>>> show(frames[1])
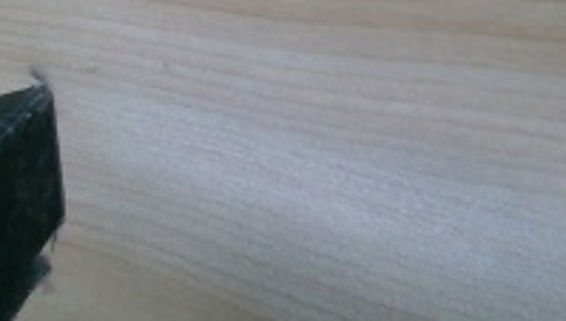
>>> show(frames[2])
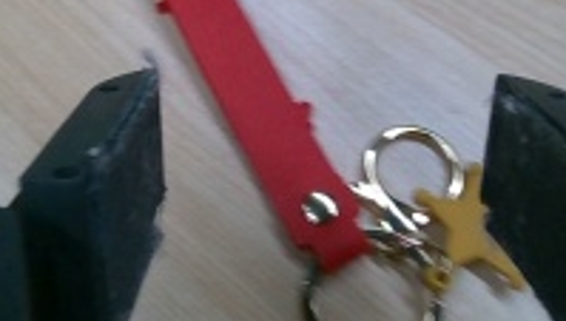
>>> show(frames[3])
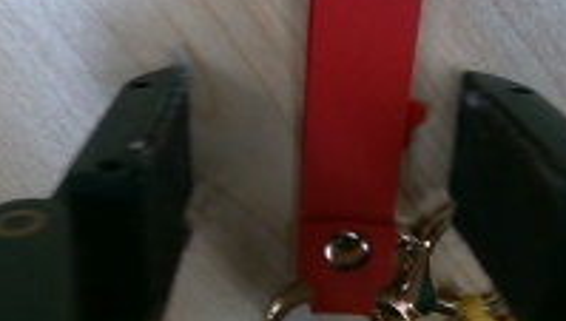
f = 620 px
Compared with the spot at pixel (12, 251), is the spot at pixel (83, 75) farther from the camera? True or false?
True.
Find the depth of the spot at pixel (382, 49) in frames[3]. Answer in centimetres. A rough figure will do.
The camera sees the spot at pixel (382, 49) in frames[3] at a depth of 8 cm.
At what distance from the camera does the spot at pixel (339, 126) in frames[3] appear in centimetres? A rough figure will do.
The range from the camera to the spot at pixel (339, 126) in frames[3] is 9 cm.
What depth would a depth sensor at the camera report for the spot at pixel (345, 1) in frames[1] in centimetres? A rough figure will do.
The camera is separated from the spot at pixel (345, 1) in frames[1] by 17 cm.
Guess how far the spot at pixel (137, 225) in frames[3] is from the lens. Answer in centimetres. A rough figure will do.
Looking through the camera, the spot at pixel (137, 225) in frames[3] is about 7 cm away.
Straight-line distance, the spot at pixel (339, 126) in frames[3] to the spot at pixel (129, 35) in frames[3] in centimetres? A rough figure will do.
The distance of the spot at pixel (339, 126) in frames[3] from the spot at pixel (129, 35) in frames[3] is about 4 cm.
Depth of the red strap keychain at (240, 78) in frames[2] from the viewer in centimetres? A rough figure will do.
From the lens, the red strap keychain at (240, 78) in frames[2] is about 15 cm away.
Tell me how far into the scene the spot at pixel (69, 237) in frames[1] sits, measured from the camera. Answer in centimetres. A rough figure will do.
The spot at pixel (69, 237) in frames[1] has a depth from the camera of 14 cm.
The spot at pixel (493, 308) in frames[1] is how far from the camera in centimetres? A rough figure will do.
Looking through the camera, the spot at pixel (493, 308) in frames[1] is about 14 cm away.
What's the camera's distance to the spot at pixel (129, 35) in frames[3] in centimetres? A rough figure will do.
The scene depth at the spot at pixel (129, 35) in frames[3] is 10 cm.
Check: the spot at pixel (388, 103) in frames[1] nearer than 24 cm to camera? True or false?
True.
